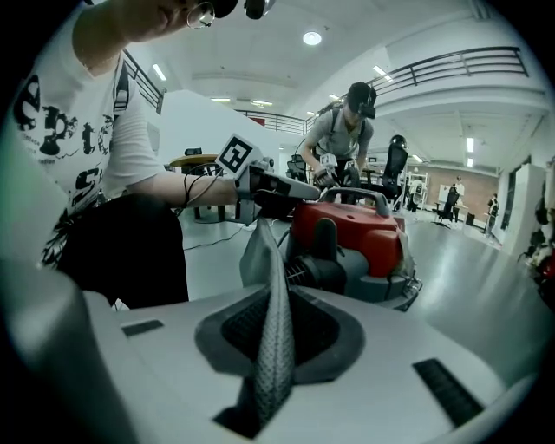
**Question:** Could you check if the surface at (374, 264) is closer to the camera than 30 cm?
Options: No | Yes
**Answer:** Yes

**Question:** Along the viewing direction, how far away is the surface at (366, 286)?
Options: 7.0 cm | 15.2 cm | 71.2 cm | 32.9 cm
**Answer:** 15.2 cm

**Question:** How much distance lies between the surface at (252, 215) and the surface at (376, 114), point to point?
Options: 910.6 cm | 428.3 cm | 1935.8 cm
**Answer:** 428.3 cm

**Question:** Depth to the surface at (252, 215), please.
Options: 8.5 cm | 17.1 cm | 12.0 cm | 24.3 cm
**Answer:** 24.3 cm

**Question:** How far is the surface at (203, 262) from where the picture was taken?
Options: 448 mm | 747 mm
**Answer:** 747 mm

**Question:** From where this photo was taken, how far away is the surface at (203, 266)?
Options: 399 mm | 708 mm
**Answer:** 708 mm

